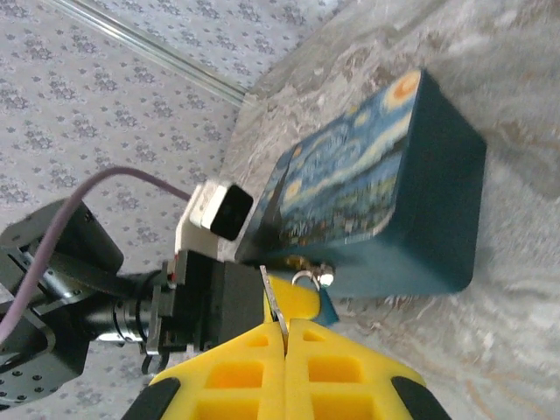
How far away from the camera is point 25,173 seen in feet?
2.185

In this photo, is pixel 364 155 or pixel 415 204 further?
pixel 364 155

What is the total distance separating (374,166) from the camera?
0.644 feet

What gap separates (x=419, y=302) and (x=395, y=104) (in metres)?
0.139

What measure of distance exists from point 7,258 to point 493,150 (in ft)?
1.113

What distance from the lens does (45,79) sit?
2.278 ft

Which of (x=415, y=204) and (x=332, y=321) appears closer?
(x=415, y=204)

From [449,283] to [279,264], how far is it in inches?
4.40

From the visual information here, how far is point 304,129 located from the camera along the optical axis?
495 mm

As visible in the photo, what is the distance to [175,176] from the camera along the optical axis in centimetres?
81.3

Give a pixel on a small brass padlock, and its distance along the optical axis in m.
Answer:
[308, 271], 0.233 m

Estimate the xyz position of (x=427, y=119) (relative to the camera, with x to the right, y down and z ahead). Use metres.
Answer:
(0.083, -0.052, 0.193)

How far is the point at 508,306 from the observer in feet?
0.642

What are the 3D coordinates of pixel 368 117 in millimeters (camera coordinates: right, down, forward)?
(59, -62, 230)

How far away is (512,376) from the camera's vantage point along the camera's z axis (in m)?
0.183

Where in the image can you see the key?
[271, 295]

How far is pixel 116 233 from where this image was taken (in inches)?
29.13

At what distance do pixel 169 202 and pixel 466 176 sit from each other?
697 millimetres

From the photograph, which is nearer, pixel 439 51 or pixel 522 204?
pixel 522 204
